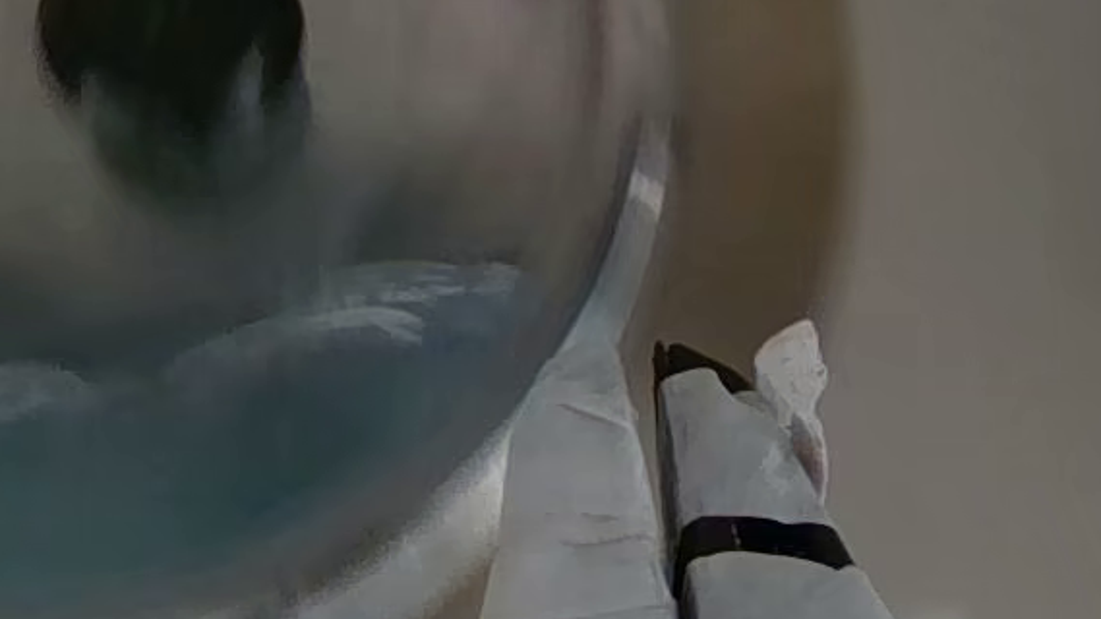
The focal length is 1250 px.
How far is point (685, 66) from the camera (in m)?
0.246
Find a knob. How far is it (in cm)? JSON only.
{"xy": [171, 29], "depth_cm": 23.1}
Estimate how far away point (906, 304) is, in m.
0.246
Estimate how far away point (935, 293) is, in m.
0.247
